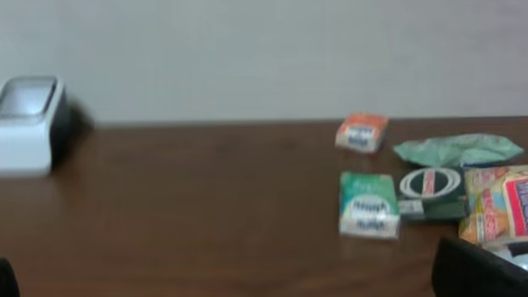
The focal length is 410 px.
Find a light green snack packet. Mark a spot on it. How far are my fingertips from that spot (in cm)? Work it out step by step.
Where the fingertips would meet: pixel (211, 284), depth ≈ 9.5 cm
Light green snack packet: pixel (473, 148), depth ≈ 49.4 cm
Ahead = object depth - fingertip depth = 49.4 - 9.5 = 39.9 cm
Right of the fingertips ≈ 31.6 cm
Down from the fingertips ≈ -1.7 cm
Total distance = √(ahead² + right² + down²) = √(39.9² + 31.6² + (-1.7)²) = 50.9 cm
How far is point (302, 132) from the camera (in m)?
0.595
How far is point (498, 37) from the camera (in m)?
0.582
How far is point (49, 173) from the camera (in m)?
0.508
